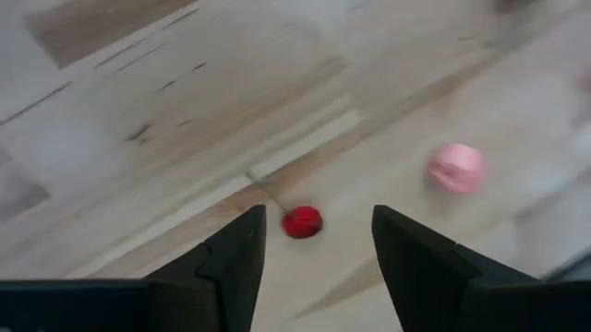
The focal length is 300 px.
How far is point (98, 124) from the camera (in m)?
0.133
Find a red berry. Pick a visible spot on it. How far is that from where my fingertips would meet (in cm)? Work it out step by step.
Where the fingertips would meet: at (325, 220), depth ≈ 11.0 cm
Red berry: at (302, 222), depth ≈ 16.6 cm
Ahead = object depth − fingertip depth = 16.6 − 11.0 = 5.6 cm
Right of the fingertips ≈ -0.7 cm
Down from the fingertips ≈ 1.1 cm
Total distance = √(ahead² + right² + down²) = √(5.6² + (-0.7)² + 1.1²) = 5.7 cm
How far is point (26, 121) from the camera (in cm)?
12.5
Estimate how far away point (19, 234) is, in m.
0.140
